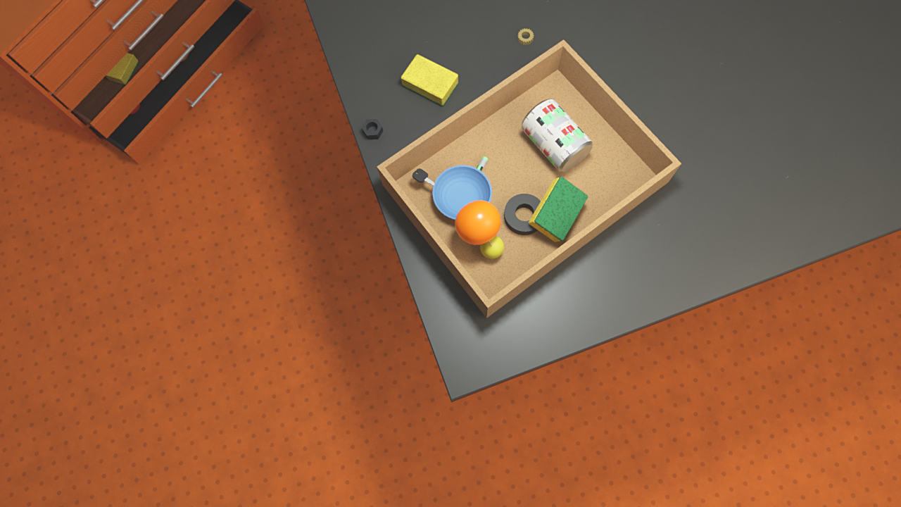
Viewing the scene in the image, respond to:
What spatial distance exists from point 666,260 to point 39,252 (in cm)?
174.2

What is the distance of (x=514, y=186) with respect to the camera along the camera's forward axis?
116.3cm

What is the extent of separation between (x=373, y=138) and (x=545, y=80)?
0.334 meters

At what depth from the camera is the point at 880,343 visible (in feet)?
5.817

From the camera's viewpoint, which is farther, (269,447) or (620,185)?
(269,447)

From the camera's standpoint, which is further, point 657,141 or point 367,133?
point 367,133

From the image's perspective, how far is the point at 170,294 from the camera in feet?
6.129

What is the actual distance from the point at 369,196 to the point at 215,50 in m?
0.706

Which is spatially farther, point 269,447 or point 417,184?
point 269,447

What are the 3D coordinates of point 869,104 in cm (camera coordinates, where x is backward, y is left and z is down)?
(-119.5, -75.3, -26.7)

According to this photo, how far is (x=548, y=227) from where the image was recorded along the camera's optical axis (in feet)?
3.578

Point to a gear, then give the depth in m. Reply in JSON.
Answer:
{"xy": [525, 40], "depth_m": 1.244}

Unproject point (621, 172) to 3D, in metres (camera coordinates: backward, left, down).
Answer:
(-1.166, -0.299, -0.142)

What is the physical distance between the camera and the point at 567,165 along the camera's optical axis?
3.719 ft

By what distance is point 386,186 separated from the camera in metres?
1.142

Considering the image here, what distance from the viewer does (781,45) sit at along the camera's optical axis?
1.237 meters

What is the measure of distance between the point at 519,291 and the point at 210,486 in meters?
1.097

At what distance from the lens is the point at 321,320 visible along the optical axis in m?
1.834

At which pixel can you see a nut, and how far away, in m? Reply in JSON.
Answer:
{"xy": [372, 124], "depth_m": 1.201}
